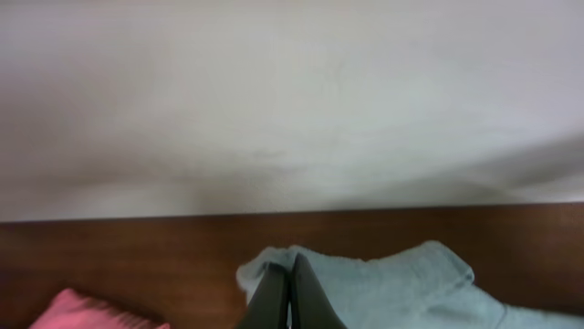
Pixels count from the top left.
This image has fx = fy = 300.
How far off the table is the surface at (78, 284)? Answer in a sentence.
Its height is 0.0 centimeters.

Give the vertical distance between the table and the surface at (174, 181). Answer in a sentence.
It's 11.4 centimeters up.

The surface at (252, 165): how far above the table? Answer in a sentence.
It's 14.7 centimeters up.

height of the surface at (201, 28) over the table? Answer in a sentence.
Its height is 33.2 centimeters.

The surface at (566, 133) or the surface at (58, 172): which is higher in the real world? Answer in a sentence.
The surface at (566, 133) is higher.

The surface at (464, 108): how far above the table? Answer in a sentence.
Its height is 23.5 centimeters.

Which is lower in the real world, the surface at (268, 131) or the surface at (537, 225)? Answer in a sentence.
The surface at (537, 225) is lower.

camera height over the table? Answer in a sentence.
The camera is at 45.7 centimeters.

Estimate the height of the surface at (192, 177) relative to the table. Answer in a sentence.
Its height is 12.4 centimeters.

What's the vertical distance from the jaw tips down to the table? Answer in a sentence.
The tips are 35.9 centimeters up.

